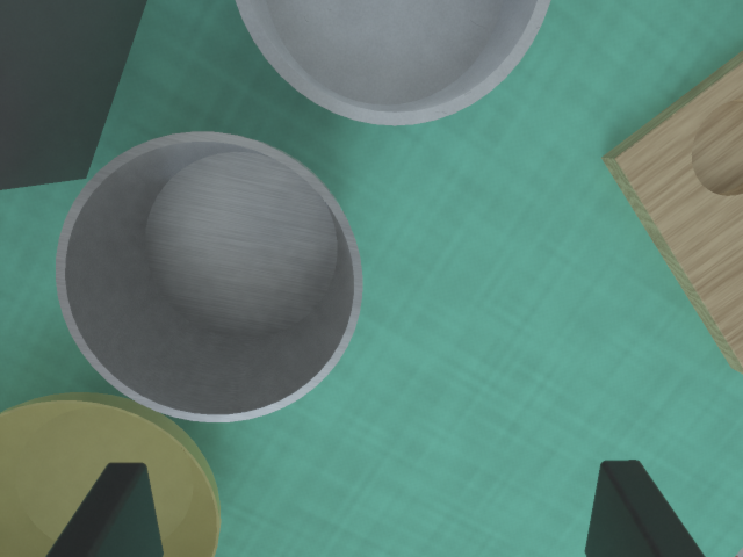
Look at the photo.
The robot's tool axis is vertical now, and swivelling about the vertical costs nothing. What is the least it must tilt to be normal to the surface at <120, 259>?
86 degrees
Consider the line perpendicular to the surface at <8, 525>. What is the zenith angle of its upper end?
46 degrees
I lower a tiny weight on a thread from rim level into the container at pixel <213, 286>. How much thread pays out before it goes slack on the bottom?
6 cm
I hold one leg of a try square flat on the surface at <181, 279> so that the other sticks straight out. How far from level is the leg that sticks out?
90 degrees
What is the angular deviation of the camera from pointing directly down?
15 degrees
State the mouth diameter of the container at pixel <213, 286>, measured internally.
8 cm
